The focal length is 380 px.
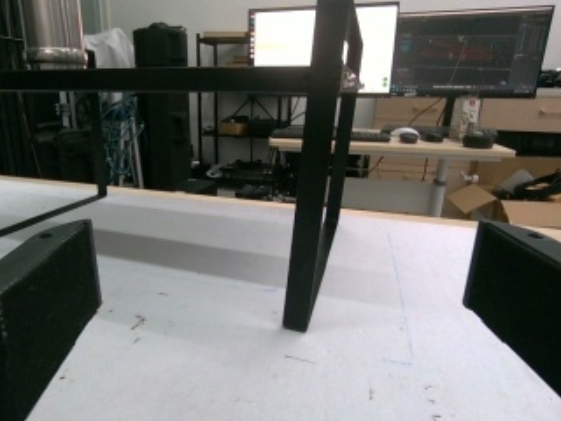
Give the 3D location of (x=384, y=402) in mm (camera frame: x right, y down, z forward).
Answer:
(47, 88, 179)

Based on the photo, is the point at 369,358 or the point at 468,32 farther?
the point at 468,32

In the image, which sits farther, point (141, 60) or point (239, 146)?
point (239, 146)

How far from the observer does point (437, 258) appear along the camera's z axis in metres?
0.338

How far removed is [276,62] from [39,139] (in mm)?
1159

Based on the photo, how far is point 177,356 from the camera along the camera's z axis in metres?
0.198

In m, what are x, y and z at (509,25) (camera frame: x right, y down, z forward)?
(0.822, -0.669, 1.448)

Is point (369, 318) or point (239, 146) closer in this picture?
point (369, 318)

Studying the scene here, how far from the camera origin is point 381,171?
6.841 feet

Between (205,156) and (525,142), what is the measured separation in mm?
2381

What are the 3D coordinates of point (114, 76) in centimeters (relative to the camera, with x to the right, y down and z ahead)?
(-9.6, -7.8, 21.3)

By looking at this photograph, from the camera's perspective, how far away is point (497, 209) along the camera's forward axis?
1.882 meters

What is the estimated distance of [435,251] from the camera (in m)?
0.355

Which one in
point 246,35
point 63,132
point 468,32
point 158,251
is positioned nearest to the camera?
point 158,251

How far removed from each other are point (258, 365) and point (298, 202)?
0.087 m

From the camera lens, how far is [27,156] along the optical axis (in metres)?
1.361

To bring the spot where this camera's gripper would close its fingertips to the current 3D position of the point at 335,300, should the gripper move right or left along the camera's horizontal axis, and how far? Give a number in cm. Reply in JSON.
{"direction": "right", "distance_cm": 3.9}

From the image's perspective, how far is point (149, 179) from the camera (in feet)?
8.145

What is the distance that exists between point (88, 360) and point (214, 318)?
0.075m

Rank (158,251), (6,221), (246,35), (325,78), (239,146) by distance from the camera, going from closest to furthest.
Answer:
(325,78), (158,251), (6,221), (246,35), (239,146)

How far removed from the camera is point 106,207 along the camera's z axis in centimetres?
43.7

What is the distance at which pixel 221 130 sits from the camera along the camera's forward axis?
120.80 inches

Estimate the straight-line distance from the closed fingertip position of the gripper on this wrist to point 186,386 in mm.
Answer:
111

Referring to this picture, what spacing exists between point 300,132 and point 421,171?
894 millimetres

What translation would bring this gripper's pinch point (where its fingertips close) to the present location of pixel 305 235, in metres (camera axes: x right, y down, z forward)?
(0.015, 0.007, 0.094)

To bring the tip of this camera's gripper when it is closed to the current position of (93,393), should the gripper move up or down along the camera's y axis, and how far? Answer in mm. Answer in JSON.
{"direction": "down", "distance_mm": 79}

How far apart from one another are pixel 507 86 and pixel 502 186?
779 millimetres
